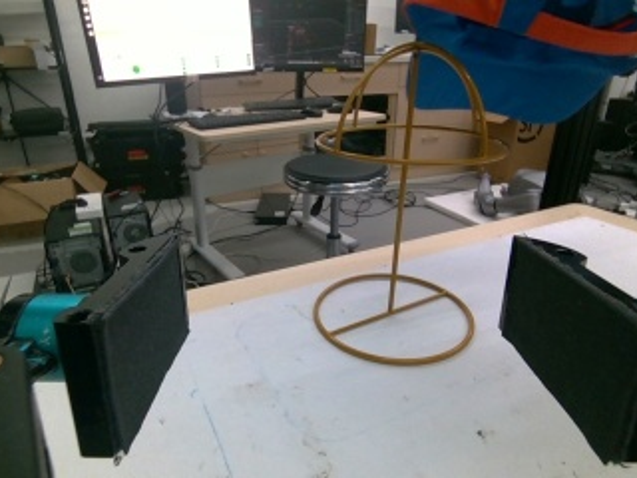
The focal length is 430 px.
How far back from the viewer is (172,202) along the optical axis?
9.339ft

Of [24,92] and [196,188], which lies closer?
[196,188]

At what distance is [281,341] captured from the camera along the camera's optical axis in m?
0.408

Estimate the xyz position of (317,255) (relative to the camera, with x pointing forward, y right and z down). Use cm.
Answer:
(208.6, -0.7, 8.1)

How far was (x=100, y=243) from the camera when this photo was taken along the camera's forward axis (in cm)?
141.3

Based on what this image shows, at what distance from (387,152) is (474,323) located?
8.981 feet

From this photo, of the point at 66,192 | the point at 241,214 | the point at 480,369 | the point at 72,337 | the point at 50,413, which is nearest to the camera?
the point at 72,337

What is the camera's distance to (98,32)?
4.649ft

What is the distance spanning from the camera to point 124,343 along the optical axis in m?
0.070

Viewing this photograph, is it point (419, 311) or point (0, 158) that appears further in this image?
point (0, 158)

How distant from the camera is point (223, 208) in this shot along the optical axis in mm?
2703

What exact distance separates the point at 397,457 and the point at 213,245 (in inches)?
77.92

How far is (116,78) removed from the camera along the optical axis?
59.05 inches

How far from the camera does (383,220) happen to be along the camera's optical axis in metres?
2.518

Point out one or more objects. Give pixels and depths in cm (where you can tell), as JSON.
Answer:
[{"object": "stand", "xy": [395, 247]}, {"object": "cap", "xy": [518, 60], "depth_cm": 34.5}, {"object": "round stool", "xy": [337, 178], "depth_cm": 122.1}]

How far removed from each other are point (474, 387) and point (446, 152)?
126.03 inches

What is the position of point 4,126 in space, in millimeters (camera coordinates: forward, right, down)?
(2610, -1959, -703)

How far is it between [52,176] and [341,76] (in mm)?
1814
